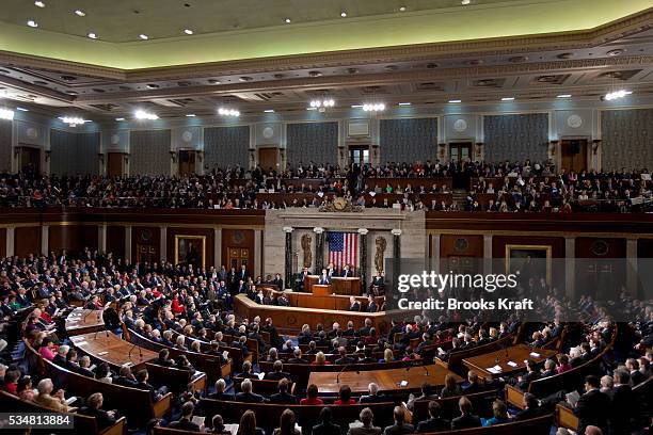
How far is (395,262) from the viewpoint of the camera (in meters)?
17.8

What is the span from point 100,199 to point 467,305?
17.9m

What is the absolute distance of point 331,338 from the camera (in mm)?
11250

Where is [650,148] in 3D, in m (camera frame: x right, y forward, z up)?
(14.36, 20.00, 3.05)

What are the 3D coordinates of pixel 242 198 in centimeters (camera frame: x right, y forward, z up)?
(-388, 2091, 87)

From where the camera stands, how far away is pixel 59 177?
26094 millimetres

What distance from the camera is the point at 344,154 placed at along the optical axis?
23.6 meters

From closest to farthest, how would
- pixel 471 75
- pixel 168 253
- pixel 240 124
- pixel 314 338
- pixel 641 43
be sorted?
pixel 314 338
pixel 641 43
pixel 471 75
pixel 168 253
pixel 240 124

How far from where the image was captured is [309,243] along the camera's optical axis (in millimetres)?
18750

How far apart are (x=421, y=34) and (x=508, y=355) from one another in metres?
11.3

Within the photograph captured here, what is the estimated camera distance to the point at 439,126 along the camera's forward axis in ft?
74.0

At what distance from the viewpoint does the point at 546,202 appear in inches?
669

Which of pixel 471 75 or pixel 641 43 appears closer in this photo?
pixel 641 43

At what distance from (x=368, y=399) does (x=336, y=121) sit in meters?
18.8

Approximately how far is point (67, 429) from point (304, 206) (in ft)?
46.5

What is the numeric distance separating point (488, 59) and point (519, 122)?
23.5 feet

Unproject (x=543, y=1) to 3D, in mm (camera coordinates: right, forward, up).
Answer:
(6647, 13805, 6614)

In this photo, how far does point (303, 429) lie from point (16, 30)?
17957 millimetres

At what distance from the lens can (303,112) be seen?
941 inches

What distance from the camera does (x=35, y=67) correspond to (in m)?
16.8

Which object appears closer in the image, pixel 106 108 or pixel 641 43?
pixel 641 43

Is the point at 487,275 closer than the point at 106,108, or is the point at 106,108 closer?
the point at 487,275

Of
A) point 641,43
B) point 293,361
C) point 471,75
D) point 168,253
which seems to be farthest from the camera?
point 168,253
